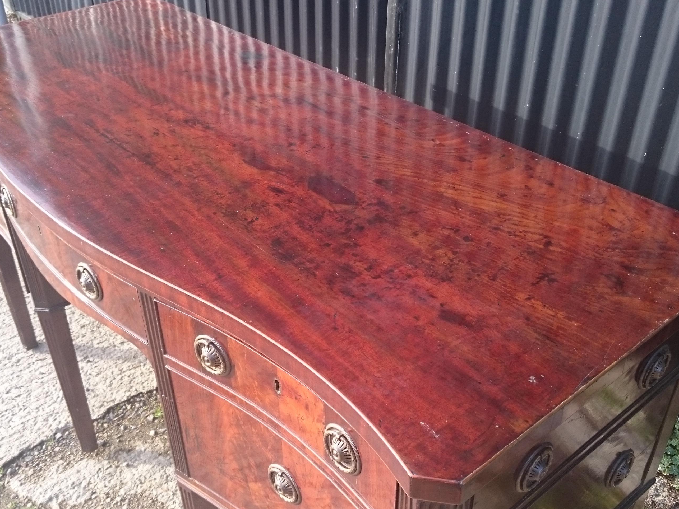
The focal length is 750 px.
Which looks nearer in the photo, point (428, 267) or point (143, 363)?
point (428, 267)

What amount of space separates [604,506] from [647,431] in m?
0.14

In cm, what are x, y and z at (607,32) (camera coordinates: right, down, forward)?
(53, -44, 149)

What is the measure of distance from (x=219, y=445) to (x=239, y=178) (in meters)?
0.43

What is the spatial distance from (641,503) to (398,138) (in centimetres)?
79

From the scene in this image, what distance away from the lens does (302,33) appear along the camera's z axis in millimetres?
2360

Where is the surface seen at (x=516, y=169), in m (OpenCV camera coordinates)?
(0.29, -0.14, 1.22)

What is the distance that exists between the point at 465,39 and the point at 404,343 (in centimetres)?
112

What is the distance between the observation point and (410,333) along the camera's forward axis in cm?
89

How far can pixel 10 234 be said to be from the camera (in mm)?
1605

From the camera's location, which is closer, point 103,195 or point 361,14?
point 103,195

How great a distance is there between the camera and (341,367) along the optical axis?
2.77 feet

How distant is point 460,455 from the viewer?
74cm

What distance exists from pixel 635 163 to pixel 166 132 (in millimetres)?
951

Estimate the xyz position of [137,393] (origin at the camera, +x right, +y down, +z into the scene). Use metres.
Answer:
(-0.57, 0.39, 2.11)

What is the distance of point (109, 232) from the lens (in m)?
1.10

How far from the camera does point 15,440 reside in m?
1.95

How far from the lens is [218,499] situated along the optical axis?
1.24 metres

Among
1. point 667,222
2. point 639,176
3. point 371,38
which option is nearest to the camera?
point 667,222

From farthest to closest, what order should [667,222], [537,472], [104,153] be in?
[104,153]
[667,222]
[537,472]

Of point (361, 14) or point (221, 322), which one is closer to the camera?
point (221, 322)

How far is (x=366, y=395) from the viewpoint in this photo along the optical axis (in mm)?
808

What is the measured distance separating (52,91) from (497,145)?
34.8 inches
